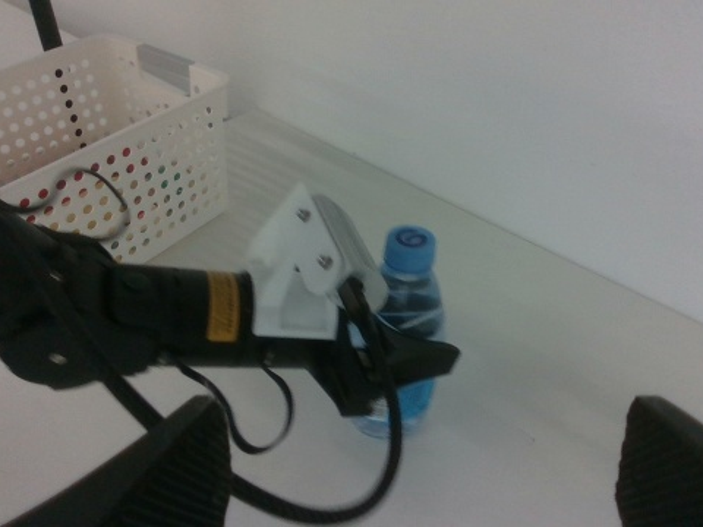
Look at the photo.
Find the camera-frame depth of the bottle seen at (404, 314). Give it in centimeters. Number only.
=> 39
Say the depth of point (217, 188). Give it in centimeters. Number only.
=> 67
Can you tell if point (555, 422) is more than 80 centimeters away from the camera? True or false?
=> false
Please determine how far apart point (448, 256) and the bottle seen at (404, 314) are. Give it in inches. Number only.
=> 11
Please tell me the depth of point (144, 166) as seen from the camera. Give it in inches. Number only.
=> 23
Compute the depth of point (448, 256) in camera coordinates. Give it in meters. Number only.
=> 0.65
